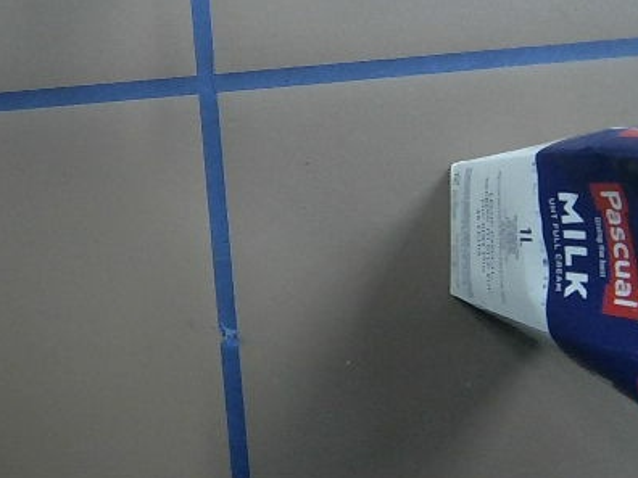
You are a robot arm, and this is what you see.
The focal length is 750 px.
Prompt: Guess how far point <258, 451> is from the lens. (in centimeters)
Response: 40.5 centimeters, roughly.

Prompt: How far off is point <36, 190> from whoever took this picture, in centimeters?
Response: It's about 38.2 centimeters away.

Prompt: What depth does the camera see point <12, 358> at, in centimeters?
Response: The depth is 38.7 centimeters.

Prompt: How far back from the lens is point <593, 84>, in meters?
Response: Close to 0.409 meters.

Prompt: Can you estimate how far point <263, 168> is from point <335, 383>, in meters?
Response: My estimate is 0.121 meters.

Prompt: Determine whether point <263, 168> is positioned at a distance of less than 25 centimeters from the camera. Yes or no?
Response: no

